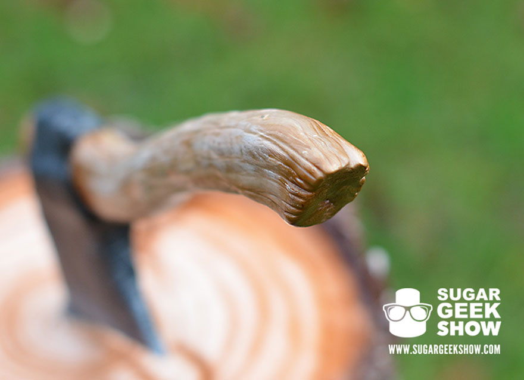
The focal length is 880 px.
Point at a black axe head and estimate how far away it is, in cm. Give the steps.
Position in the image: (86, 231)
Opposite edges: (41, 104), (157, 352)
Size in the image = sqrt((157 - 41)^2 + (352 - 104)^2) = 274 px
Real size ≈ 13.0 cm
Distance from the camera = focal length * real size / size in the image = 880 * 13.0 / 274 = 41.8 cm
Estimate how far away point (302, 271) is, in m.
0.485
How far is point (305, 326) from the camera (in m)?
0.466
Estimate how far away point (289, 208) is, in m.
0.324
